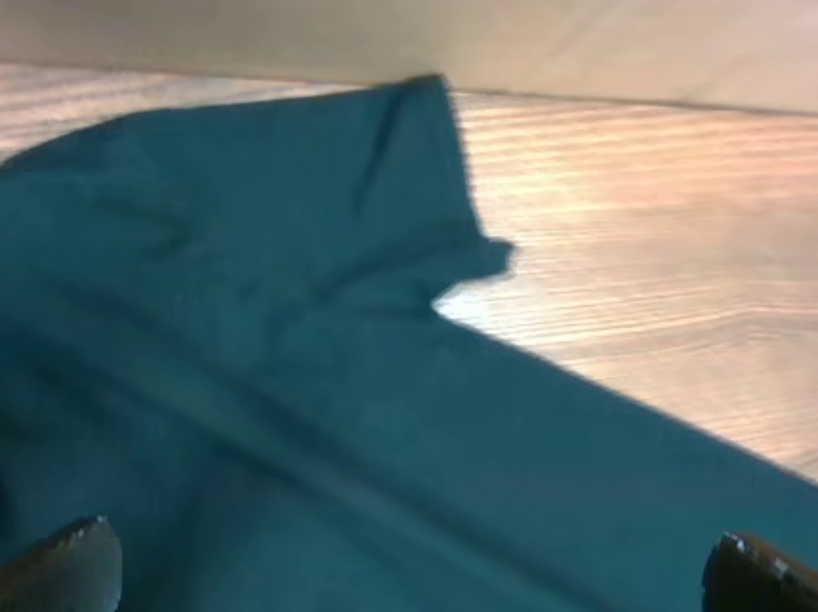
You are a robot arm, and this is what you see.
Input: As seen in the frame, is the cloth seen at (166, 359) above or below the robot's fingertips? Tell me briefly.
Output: The cloth seen at (166, 359) appears above the robot's fingertips in the frame.
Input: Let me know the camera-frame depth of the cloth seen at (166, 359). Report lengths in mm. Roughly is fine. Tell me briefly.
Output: Around 308 mm.
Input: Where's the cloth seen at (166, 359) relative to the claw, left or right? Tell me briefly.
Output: Left.
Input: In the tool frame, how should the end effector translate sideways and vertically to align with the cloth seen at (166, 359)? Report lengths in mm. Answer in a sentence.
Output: It's 124 mm to the left and 75 mm down.
